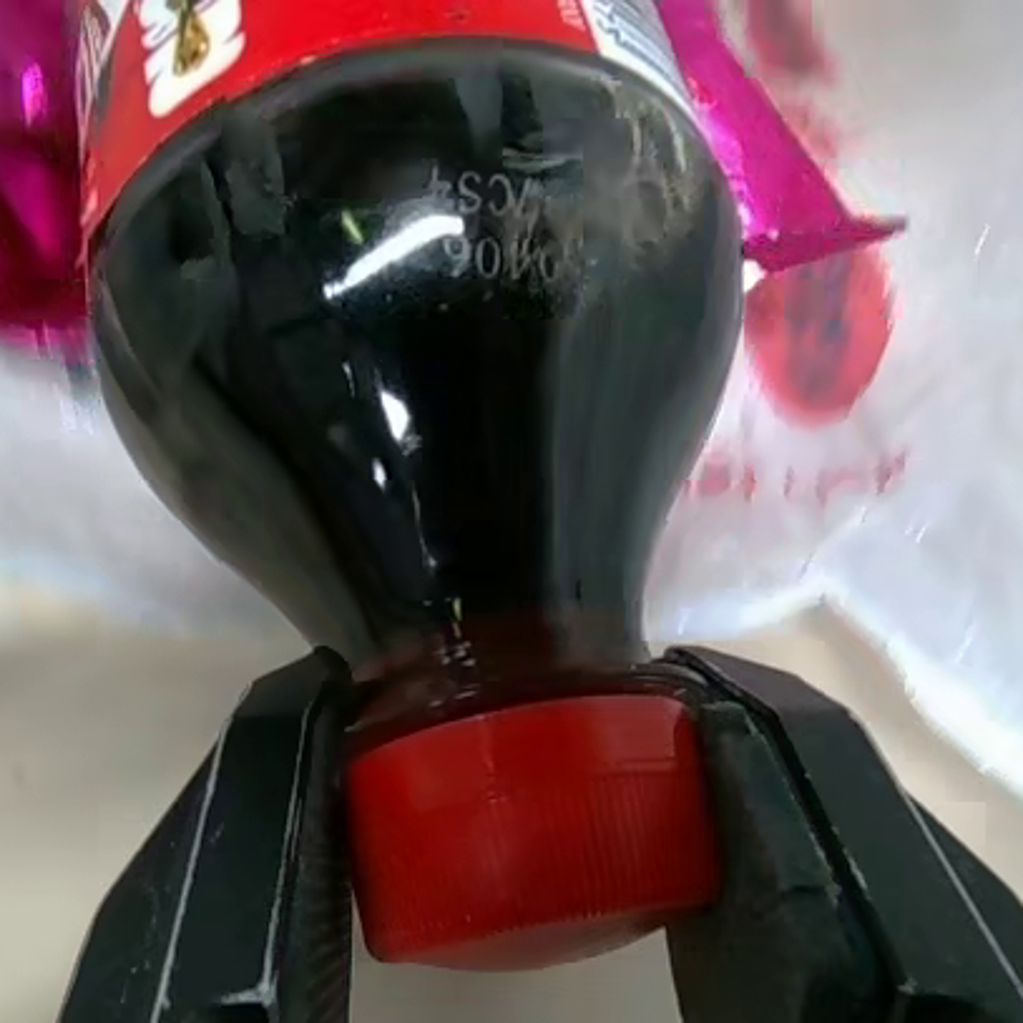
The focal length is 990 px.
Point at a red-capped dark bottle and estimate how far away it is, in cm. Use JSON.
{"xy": [418, 255], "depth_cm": 7.6}
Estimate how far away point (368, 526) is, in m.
0.08
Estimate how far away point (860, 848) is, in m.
0.06
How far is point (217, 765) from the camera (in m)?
0.07
